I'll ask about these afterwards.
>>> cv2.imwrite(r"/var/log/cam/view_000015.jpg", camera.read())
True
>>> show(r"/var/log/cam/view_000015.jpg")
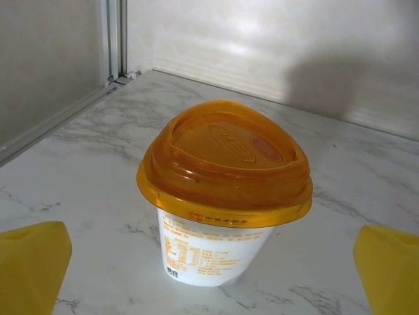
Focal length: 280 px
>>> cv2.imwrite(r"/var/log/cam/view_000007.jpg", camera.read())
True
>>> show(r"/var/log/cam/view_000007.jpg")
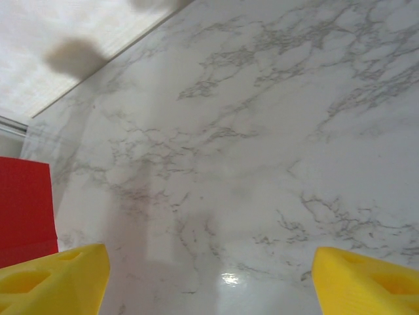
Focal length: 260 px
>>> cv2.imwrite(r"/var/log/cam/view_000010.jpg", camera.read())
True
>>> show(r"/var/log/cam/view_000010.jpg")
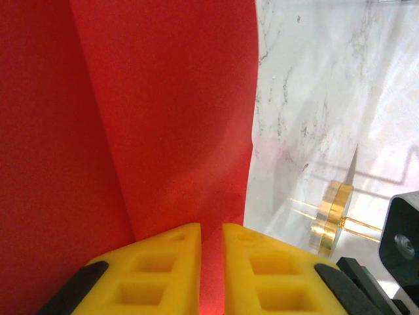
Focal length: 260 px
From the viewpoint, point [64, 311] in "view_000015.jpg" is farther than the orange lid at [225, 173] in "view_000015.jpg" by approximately 4.2 cm.
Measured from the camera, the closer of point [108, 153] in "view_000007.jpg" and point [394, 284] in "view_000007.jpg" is point [394, 284] in "view_000007.jpg".
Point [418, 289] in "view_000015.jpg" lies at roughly 6.8 cm from the camera.
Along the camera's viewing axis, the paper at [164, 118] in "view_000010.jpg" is 7.6 cm out.
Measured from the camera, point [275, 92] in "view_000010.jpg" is 13.1 cm away.
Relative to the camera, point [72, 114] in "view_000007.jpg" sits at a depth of 54.6 cm.
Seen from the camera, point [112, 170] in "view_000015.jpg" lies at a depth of 29.0 cm.
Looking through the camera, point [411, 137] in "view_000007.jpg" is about 18.5 cm away.
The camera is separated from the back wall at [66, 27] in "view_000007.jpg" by 44.5 cm.
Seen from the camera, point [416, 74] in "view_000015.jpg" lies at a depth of 40.9 cm.
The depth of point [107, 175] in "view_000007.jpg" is 39.8 cm.
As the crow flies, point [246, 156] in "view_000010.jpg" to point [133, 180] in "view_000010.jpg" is 5.9 cm.
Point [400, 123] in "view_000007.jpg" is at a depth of 19.1 cm.
